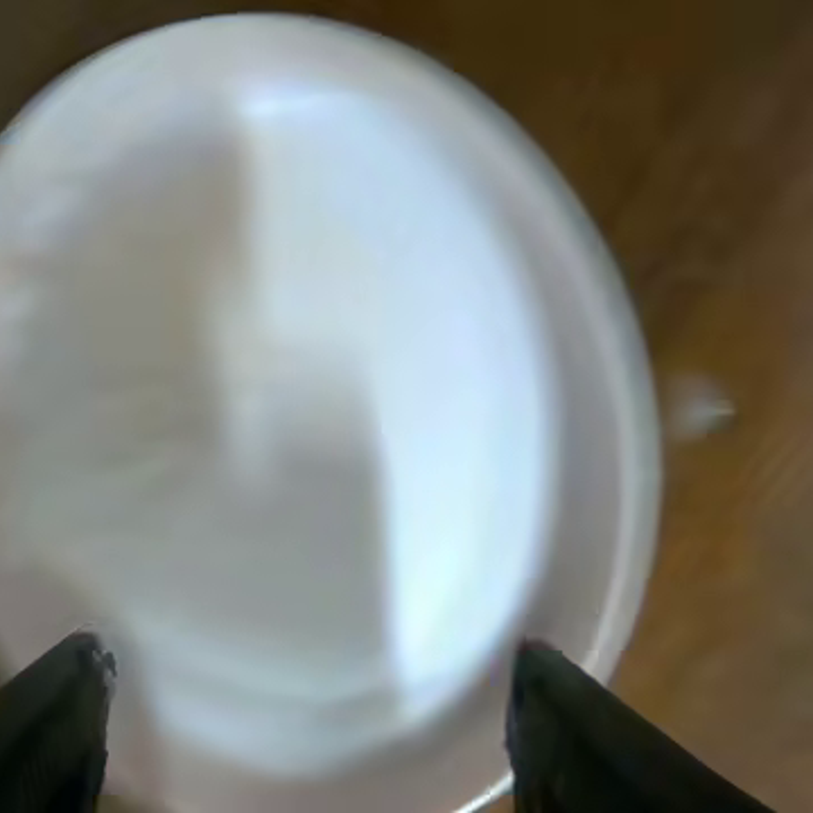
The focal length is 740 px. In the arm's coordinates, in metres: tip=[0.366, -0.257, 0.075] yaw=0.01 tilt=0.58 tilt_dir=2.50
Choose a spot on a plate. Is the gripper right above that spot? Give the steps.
Plate: pixel (292, 464)
Where the gripper would land: (462, 535)
Offset right in the image ≈ -0.042 m
Offset up in the image ≈ 0.012 m
Image right, in the arm's axes = (cos(yaw), sin(yaw)) = (cos(0.01), sin(0.01)) = (1.000, 0.010)
Image up, in the arm's axes = (-sin(yaw), cos(yaw)) = (-0.010, 1.000)
Move = offset right × image right + offset up × image up = -0.042 × (1.000, 0.010) + 0.012 × (-0.010, 1.000) = (-0.042, 0.012) m
Goal = tip + move = (0.366, -0.257) + (-0.042, 0.012) = (0.324, -0.245) m
Length of the move = √((-0.042)² + 0.012²) = 0.044 m
Lined up (within 0.02 m)? 0.044 ≥ 0.02, so no
